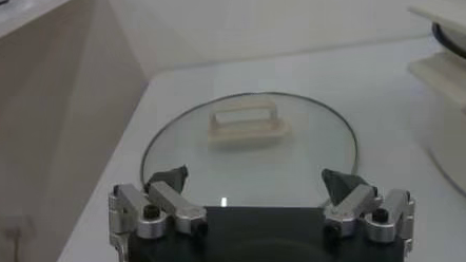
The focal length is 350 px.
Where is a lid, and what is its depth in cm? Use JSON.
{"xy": [256, 142], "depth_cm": 47.3}
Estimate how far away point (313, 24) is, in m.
0.692
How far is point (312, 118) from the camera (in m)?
0.500
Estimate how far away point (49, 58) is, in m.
0.721
